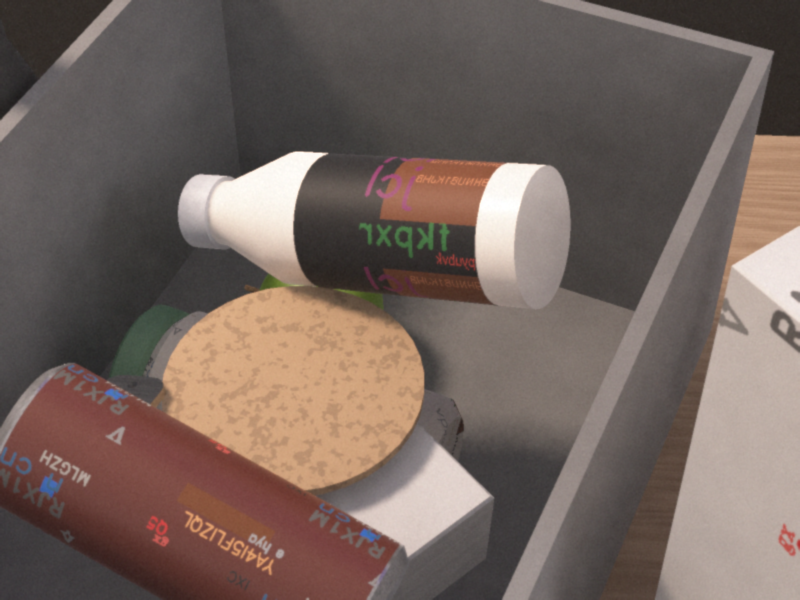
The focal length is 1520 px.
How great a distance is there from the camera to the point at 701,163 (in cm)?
65.8

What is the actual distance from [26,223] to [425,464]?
0.631 ft

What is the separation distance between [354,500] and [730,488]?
0.532 ft

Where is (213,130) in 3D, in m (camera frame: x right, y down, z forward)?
(-0.091, -0.083, 0.748)

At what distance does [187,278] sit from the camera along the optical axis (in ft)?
2.483

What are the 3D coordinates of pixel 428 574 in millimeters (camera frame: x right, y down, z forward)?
(10, 99, 551)

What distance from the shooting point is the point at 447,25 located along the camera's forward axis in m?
0.664

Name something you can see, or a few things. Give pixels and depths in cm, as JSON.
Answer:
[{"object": "bottle", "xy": [392, 225], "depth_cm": 55.7}]

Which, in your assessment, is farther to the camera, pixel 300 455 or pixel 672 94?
pixel 672 94

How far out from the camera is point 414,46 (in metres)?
0.681

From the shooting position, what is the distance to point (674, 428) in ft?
2.287

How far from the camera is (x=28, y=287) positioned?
62.9 cm

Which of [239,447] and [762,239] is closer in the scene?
[239,447]

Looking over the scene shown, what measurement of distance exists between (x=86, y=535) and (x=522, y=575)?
14.0 centimetres

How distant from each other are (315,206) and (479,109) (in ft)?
0.478

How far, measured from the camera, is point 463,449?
686 mm

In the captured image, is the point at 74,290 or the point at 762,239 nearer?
the point at 74,290

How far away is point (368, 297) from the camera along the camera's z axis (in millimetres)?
683
